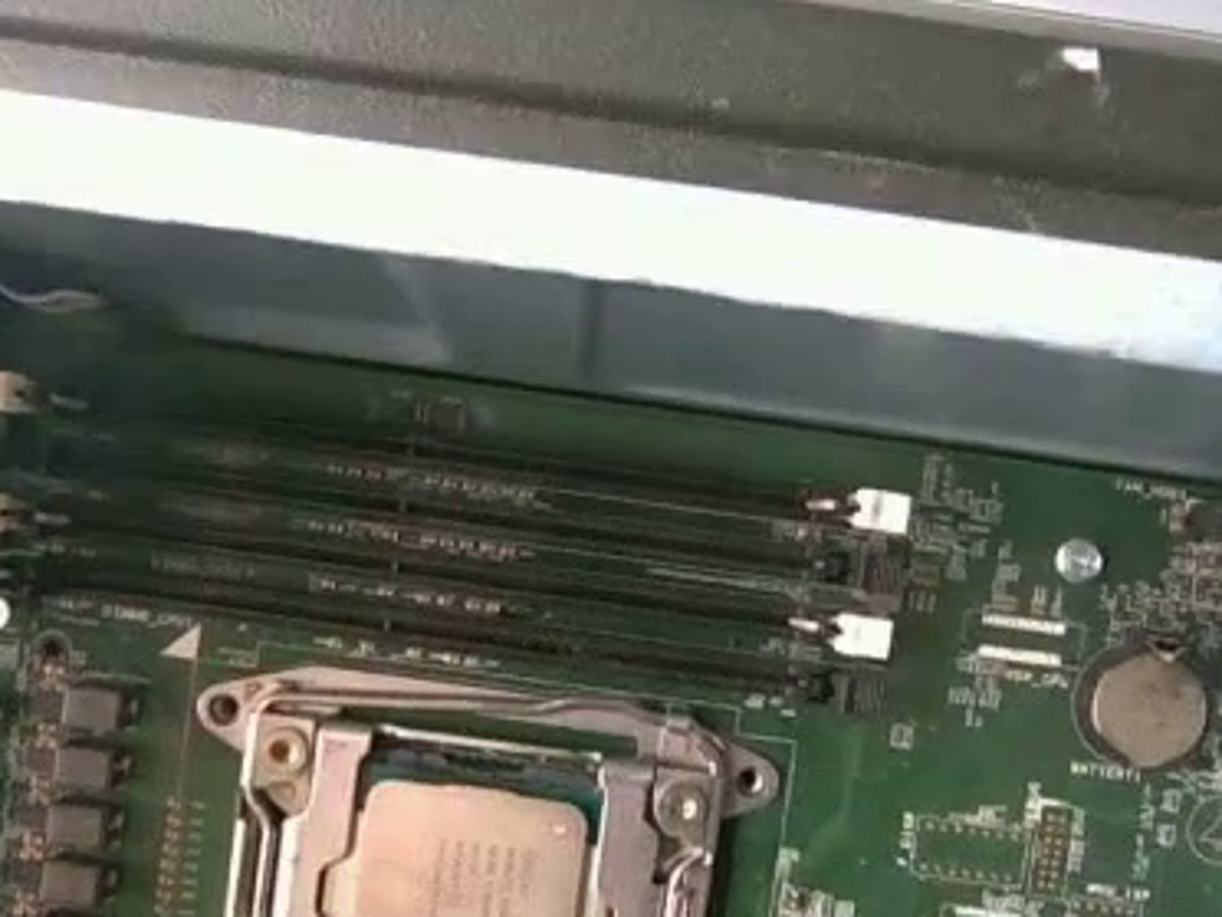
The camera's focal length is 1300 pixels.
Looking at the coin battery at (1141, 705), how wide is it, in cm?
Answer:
Best guess: 2.2 cm.
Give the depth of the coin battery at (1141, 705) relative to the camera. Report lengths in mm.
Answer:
227 mm.
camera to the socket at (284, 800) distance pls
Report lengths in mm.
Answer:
Around 231 mm.
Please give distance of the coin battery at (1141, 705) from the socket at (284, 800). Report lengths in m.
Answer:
They're about 0.152 m apart.
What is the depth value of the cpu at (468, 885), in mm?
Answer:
It's about 226 mm away.
